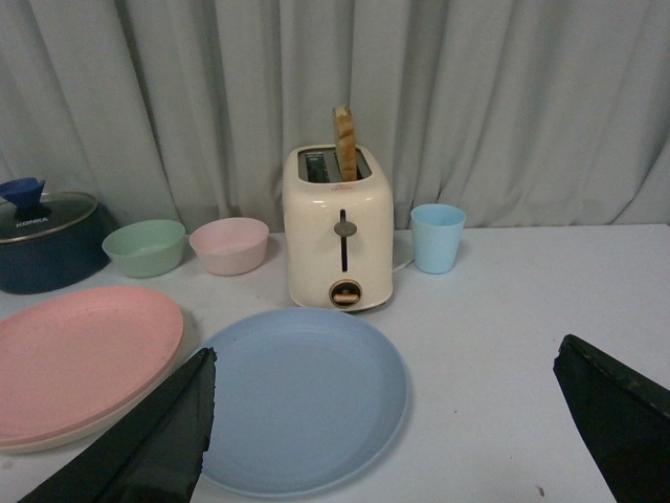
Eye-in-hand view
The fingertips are 27.0 cm off the table.
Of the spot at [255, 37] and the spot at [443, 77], the spot at [443, 77] is lower.
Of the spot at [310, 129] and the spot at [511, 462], the spot at [310, 129] is higher.
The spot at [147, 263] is 3.0 cm above the table.
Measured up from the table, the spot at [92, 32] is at 32.8 cm.
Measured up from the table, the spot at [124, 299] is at 1.7 cm.
